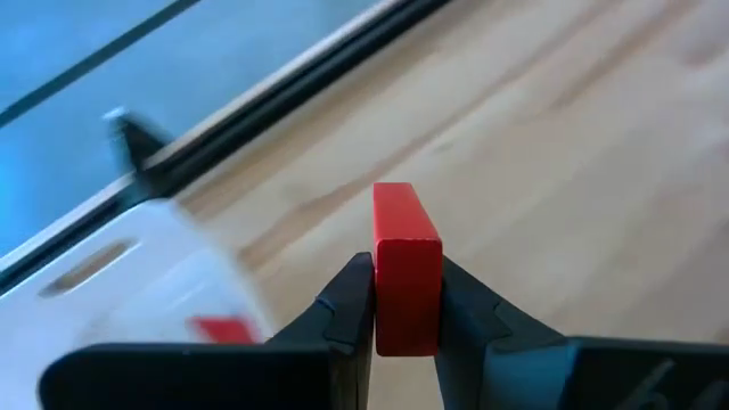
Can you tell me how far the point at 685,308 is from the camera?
244 millimetres

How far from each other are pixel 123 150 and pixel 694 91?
18.08 inches

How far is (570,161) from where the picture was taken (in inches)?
11.09

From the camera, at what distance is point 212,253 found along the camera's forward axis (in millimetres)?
288

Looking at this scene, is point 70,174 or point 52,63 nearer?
point 70,174

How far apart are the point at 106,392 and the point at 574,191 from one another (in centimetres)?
30.1

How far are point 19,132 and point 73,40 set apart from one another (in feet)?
1.507

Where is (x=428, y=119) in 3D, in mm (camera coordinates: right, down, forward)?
(51, -73, 303)

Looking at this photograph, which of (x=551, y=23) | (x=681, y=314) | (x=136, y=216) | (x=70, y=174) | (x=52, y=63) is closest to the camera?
(x=136, y=216)

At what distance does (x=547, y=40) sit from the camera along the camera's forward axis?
315 mm

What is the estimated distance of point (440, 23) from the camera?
0.330m

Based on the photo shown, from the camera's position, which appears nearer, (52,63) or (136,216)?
(136,216)

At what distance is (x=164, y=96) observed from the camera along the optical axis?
60.14 inches

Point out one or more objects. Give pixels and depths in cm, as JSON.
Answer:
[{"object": "red block", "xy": [406, 268], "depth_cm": 8.0}]

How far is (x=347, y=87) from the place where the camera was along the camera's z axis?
319 millimetres

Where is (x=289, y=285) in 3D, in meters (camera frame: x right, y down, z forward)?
(-0.057, 0.057, 0.274)

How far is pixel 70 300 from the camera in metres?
0.241

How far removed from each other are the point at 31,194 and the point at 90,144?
11.47 inches
